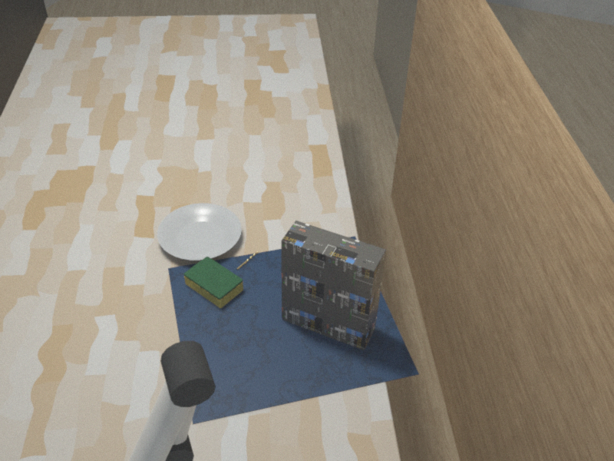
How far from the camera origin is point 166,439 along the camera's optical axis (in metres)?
0.810

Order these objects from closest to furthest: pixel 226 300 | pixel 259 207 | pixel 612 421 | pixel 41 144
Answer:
pixel 612 421, pixel 226 300, pixel 259 207, pixel 41 144

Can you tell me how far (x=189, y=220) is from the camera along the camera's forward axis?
1.503m

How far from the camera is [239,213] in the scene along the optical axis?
153.3 centimetres

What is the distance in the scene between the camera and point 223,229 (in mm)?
1486

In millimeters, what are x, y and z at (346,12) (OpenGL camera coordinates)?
(249, 1372, -4215)

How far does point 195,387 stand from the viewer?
78.5cm

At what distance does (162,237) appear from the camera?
1444mm

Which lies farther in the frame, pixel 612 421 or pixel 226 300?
pixel 226 300

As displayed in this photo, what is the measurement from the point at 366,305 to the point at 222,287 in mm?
311

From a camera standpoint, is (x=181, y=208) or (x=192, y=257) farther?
(x=181, y=208)

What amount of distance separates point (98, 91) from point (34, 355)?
927 mm

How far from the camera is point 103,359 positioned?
1229mm

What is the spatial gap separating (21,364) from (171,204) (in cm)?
49.6

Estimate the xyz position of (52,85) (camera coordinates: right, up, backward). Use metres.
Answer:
(-0.733, 0.417, -1.925)

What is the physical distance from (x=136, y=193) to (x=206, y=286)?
1.263ft

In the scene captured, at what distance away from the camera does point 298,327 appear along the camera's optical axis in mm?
1291
